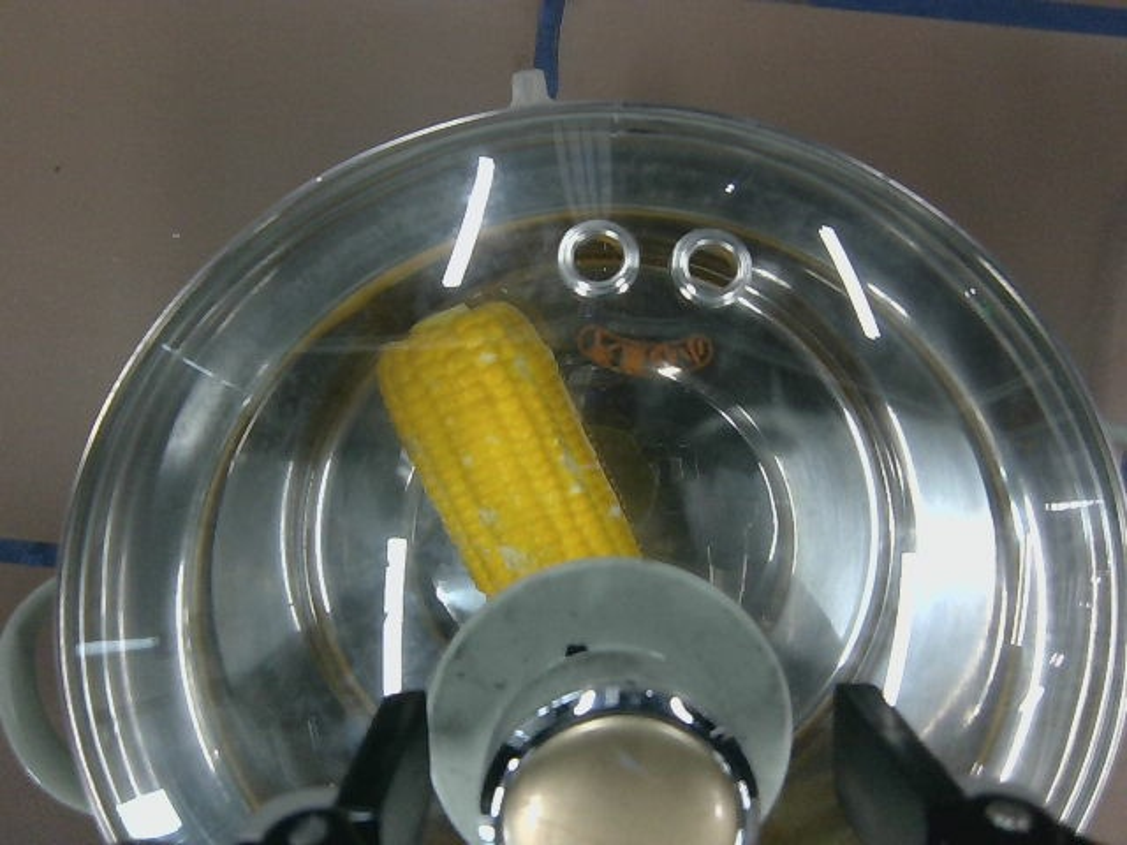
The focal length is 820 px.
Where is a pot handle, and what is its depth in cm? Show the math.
Location: (37, 743)
Endpoints: (21, 602), (48, 793)
Size in pixels = √((48 - 21)² + (793 - 602)²) = 193 px
Actual size ≈ 4.9 cm
Depth = focal length · actual size / size in pixels = 820 · 4.9 / 193 = 20.8 cm
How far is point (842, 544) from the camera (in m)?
0.27
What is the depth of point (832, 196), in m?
0.20
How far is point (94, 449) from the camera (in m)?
0.19
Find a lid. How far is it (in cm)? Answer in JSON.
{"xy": [835, 423], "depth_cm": 25.7}
